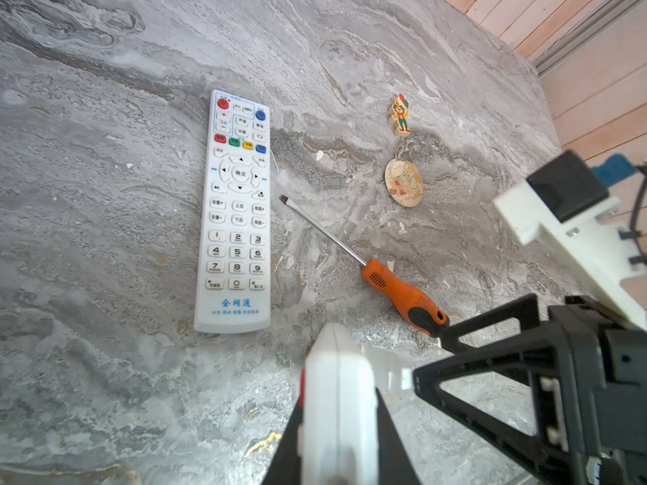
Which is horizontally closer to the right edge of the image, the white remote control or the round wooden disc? The round wooden disc.
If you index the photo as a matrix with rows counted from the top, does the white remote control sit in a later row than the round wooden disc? Yes.
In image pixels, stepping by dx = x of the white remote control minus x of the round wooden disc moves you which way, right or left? Left.
